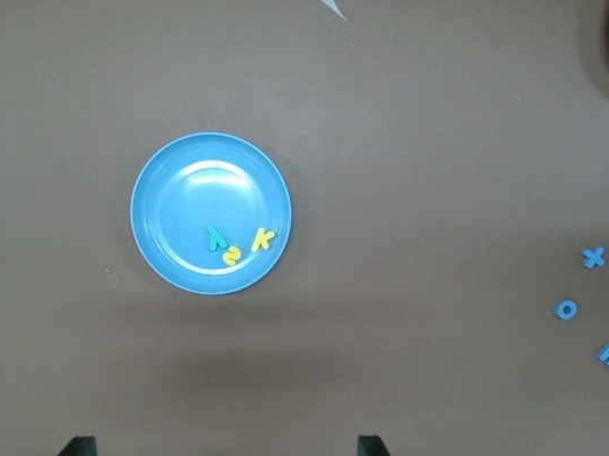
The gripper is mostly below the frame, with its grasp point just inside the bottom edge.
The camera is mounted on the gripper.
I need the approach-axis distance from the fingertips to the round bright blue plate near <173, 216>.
40.8 cm
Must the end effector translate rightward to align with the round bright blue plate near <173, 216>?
no
